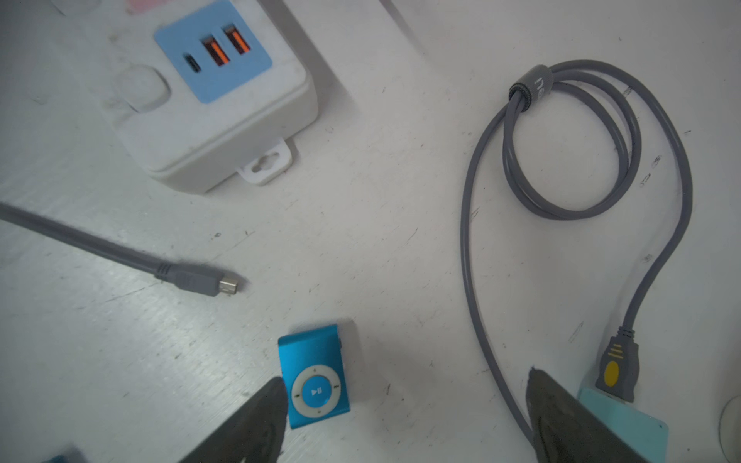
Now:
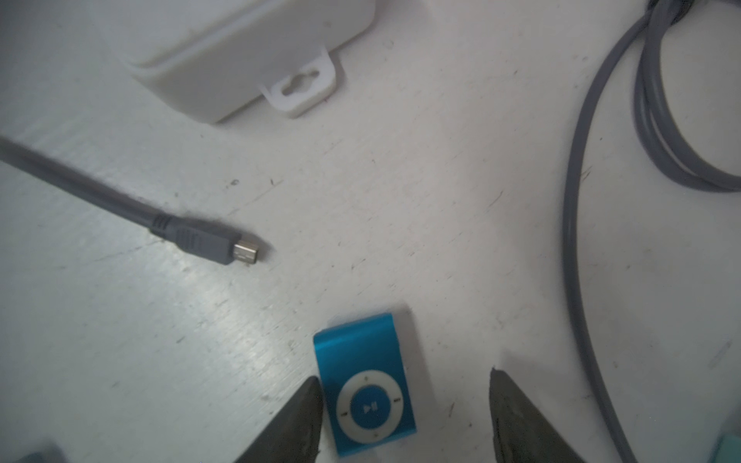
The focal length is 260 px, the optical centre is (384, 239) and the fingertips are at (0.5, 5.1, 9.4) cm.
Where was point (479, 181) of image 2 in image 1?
[400, 222]
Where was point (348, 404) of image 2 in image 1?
[300, 389]
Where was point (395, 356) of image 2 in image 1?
[337, 354]
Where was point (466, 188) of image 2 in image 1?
[391, 228]
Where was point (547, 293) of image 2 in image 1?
[453, 298]
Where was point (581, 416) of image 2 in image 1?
[482, 386]
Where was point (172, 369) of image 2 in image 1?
[172, 379]
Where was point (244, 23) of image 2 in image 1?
[225, 136]
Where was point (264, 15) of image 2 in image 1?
[239, 130]
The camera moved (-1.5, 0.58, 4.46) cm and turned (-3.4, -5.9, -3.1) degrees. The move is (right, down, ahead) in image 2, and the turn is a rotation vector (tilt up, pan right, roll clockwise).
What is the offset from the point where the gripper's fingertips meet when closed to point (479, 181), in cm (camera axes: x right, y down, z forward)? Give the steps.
Match in image 1: (400, 222)
Lens distortion: small
With the camera's turn undone = (400, 222) rotated by (3.4, 5.9, 3.1) degrees = (429, 208)
Disparity in x = 429 - 479 = -50 px
Pixels from centre = 429 - 384 = 45 px
Depth = (focal length · move right - pixels from centre · move ahead) / disparity = (260 · (-1.5) - 45 · 4.46) / (-50) = (-390 - 200.7) / (-50) = -590.7 / (-50) = 11.8 cm
Right of the camera = (x - centre x) · depth / focal length = (479 - 384) · 11.8 / 260 = 4.3 cm
Down from the camera = (y - centre y) · depth / focal length = (181 - 239) · 11.8 / 260 = -2.6 cm
From the fingertips = (right, down, depth) - fingertips = (4.3, -2.6, 11.8) - (0.5, 5.1, 9.4) = (3.8, -7.7, 2.4) cm
Between the fingers? no
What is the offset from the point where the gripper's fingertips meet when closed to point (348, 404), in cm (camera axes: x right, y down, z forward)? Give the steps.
Match in image 1: (300, 389)
Lens distortion: small
With the camera's turn undone = (300, 389) rotated by (3.4, 5.9, 3.1) degrees = (324, 362)
Disparity in y = 362 - 404 = -42 px
Pixels from centre = 362 - 239 = 123 px
Depth = (focal length · move down - pixels from centre · move ahead) / disparity = (260 · 0.58 - 123 · 4.46) / (-42) = (150.8 - 548.58) / (-42) = -397.78 / (-42) = 9.5 cm
Right of the camera ≈ -1.4 cm
Down from the camera ≈ 5.6 cm
From the fingertips = (right, down, depth) - fingertips = (-1.4, 5.6, 9.5) - (0.5, 5.1, 9.4) = (-1.9, 0.5, 0.1) cm
Between the fingers? yes
